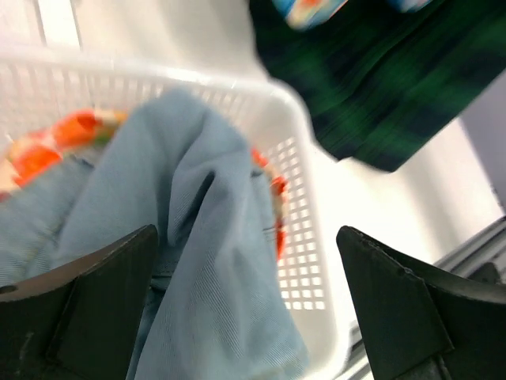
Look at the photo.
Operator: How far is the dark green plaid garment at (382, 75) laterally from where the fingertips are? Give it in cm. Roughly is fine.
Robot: right 16 cm
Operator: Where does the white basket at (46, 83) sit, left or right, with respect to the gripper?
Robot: left
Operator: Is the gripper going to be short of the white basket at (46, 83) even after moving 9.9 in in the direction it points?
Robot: no
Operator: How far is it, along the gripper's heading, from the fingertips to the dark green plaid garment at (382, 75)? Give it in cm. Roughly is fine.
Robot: around 28 cm
